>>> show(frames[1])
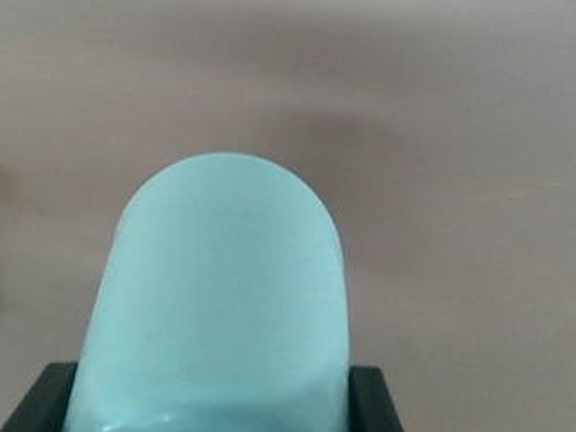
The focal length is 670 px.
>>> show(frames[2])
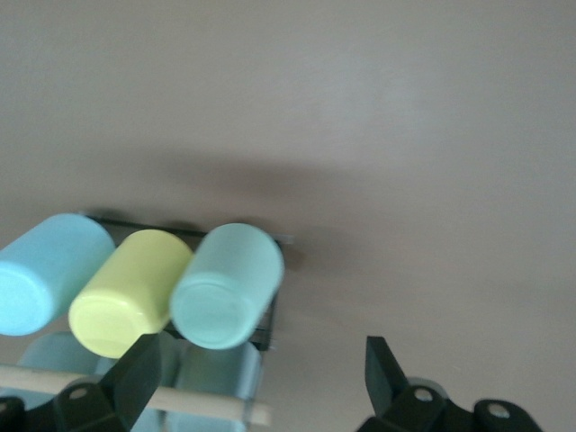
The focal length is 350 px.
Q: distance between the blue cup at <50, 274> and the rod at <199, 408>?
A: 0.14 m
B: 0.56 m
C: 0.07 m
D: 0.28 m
A
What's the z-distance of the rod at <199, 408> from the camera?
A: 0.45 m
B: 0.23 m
B
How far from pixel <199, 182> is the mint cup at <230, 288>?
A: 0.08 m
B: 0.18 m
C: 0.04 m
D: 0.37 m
B
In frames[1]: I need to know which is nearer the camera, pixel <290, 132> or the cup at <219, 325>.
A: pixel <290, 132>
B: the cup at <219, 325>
B
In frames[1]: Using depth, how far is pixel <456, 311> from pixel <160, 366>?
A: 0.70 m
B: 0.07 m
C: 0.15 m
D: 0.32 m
D
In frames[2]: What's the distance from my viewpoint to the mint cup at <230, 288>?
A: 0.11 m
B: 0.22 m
B
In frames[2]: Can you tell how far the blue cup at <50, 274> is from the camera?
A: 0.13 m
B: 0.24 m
B
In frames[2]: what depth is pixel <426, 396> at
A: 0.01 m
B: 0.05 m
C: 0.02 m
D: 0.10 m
D
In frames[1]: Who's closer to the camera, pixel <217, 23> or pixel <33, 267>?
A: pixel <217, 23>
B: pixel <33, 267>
A
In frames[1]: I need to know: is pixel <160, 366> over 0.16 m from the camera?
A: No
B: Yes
A
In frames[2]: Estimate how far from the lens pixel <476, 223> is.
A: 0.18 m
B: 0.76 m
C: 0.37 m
C
